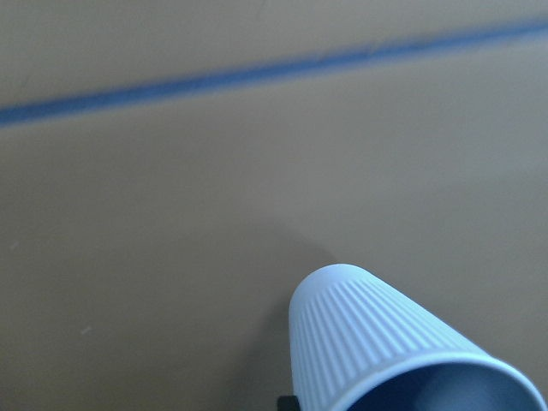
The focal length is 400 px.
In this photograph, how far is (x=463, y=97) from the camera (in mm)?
296

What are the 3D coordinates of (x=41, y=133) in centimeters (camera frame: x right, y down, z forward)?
(-15.2, -4.9, 26.0)

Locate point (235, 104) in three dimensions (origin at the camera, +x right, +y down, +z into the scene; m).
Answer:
(-0.027, -0.071, 0.277)

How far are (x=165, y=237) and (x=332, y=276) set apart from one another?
119 millimetres

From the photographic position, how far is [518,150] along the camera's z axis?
12.02 inches

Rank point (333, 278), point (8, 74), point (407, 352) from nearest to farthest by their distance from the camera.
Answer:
point (407, 352), point (333, 278), point (8, 74)

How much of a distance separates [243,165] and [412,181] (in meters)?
0.125

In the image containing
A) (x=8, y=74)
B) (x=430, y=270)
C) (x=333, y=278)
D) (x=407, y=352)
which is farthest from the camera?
(x=430, y=270)

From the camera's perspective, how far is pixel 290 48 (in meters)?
0.280

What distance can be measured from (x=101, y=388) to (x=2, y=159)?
16.7cm

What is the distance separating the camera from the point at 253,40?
276 millimetres

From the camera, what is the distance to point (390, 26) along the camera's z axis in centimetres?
28.7

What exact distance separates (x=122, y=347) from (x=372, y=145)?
228 mm

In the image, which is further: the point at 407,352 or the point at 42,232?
the point at 42,232

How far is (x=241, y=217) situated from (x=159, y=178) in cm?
6.2

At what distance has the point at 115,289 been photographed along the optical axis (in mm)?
273

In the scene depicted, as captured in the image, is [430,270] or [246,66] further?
[430,270]

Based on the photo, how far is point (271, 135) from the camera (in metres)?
0.281

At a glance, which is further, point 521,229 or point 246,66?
point 521,229

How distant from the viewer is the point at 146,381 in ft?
0.919

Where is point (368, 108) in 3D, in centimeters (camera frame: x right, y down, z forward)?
(6.8, -7.2, 28.9)

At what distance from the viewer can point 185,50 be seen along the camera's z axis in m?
0.270

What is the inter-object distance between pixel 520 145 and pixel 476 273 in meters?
0.104
